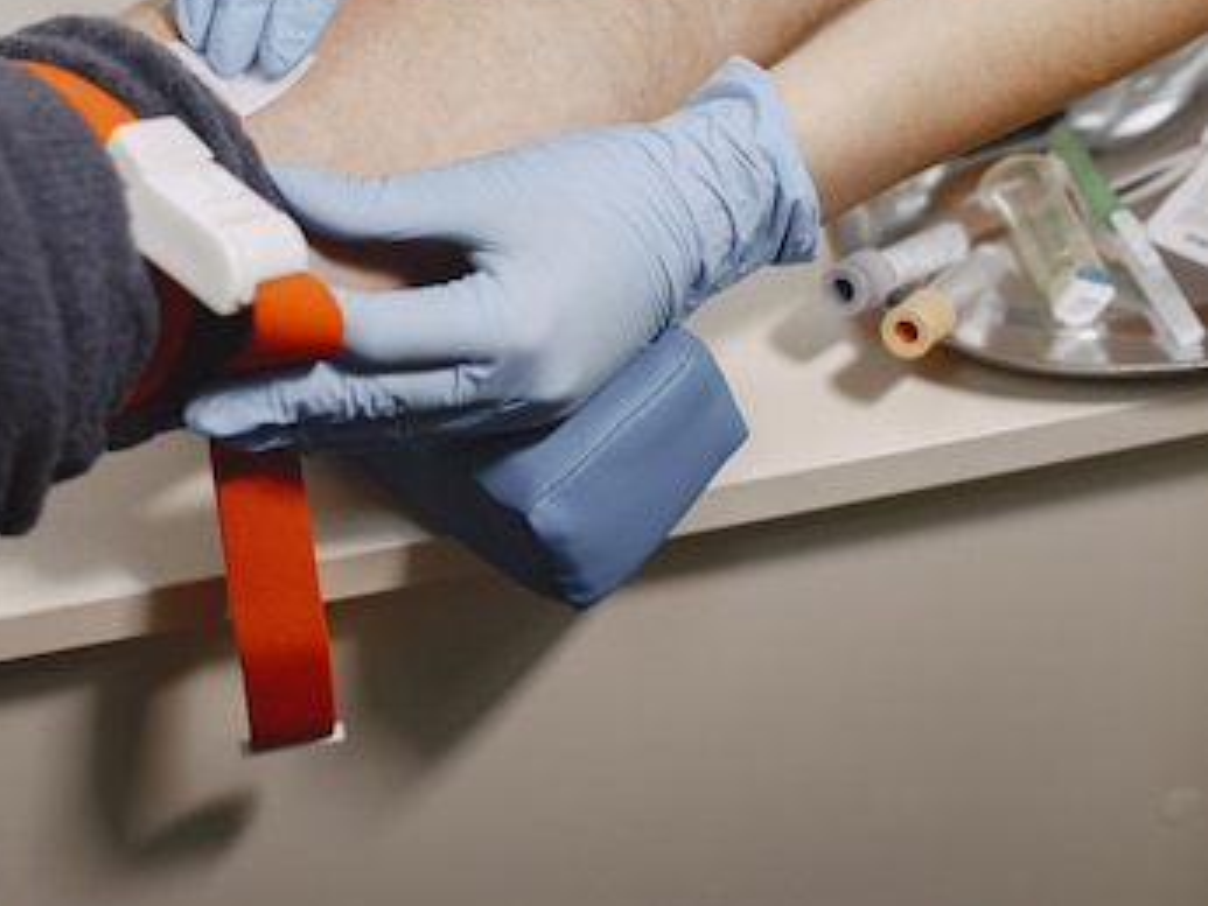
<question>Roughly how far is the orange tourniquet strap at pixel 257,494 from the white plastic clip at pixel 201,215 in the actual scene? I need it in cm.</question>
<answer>11 cm</answer>
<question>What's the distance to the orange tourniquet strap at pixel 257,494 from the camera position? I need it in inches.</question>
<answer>41 in</answer>
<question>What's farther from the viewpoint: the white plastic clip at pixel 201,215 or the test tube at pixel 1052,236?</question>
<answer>The test tube</answer>
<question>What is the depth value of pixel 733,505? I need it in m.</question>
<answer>1.11 m</answer>
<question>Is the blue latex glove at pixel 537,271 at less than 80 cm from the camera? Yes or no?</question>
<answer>No</answer>
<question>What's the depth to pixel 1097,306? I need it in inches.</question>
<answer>45 in</answer>
